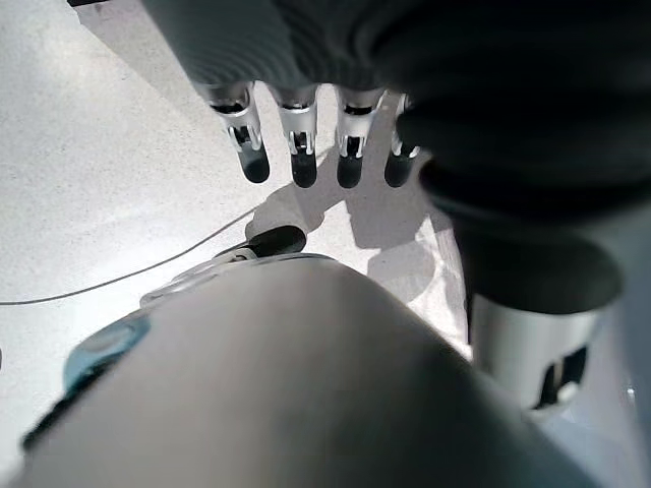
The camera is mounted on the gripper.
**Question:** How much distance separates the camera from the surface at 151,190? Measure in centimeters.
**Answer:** About 56.9 centimeters.

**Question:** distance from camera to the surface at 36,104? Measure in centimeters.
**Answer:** Roughly 55.2 centimeters from the viewpoint.

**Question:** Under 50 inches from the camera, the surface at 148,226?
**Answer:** yes

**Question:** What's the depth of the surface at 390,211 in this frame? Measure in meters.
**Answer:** Roughly 0.681 meters.

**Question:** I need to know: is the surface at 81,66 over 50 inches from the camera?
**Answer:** no

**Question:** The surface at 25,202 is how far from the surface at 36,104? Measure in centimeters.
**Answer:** ~18.5 centimeters

